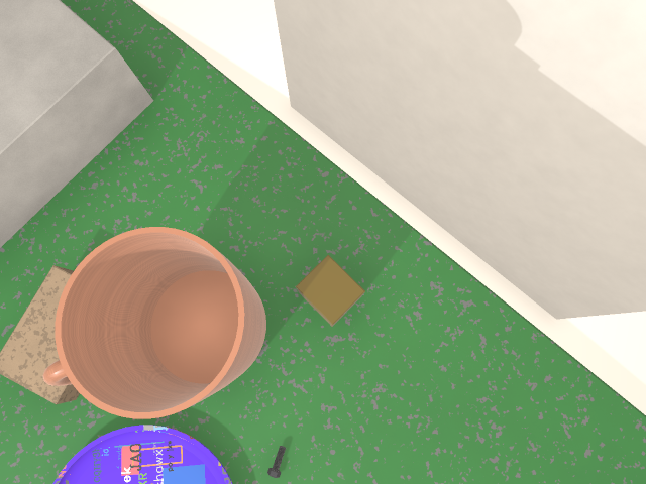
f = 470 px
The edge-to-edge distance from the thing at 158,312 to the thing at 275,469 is 5.6 centimetres.
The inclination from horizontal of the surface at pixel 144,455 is 0 deg.
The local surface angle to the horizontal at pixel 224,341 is 0 deg.
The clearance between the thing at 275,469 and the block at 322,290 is 9.0 centimetres.
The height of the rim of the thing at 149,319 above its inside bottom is 11.3 centimetres.
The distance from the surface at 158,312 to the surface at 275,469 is 14.1 centimetres.
